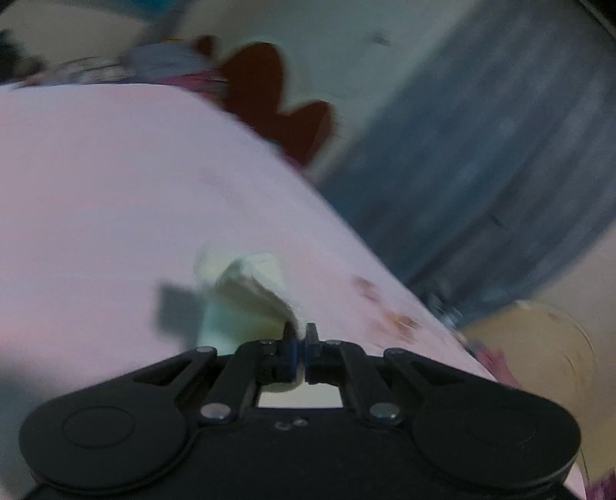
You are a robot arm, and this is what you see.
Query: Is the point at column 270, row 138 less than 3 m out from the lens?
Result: Yes
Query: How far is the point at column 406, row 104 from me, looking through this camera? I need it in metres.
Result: 1.25 m
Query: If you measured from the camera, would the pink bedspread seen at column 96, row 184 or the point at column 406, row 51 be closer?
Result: The pink bedspread seen at column 96, row 184
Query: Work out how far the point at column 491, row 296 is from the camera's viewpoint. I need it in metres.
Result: 1.33 m
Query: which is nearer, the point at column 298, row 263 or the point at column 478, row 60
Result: The point at column 298, row 263
